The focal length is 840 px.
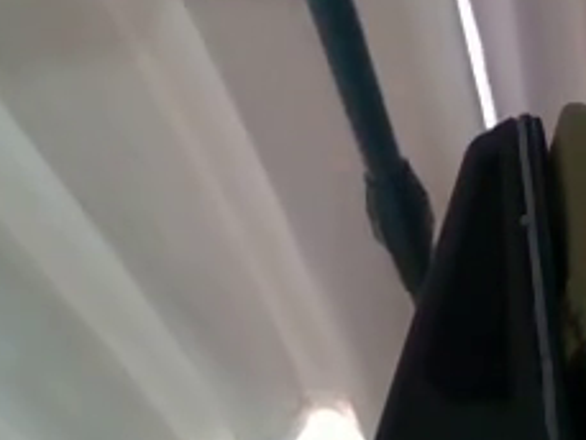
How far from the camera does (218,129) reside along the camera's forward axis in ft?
2.277

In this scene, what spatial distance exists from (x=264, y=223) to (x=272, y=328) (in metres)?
0.170

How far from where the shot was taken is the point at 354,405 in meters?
1.046

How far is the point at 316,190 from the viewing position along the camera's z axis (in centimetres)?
75.9

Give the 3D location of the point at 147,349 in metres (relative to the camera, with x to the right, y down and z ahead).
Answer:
(-0.142, 0.132, 0.915)

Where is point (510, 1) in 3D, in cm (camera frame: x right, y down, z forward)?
(17.3, -17.6, 63.4)

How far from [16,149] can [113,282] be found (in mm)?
178

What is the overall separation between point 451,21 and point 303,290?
34.0cm

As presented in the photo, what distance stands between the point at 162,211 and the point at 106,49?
17.6cm

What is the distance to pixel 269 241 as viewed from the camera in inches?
31.50

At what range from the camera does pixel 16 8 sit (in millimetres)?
613

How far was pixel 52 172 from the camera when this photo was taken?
0.727m

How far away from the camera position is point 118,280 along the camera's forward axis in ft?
2.729

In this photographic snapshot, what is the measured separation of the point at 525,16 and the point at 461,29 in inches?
2.41

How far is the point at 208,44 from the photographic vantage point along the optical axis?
2.089 ft

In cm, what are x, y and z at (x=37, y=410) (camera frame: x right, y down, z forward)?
(-26.3, 20.3, 97.7)

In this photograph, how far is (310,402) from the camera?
102.9 cm
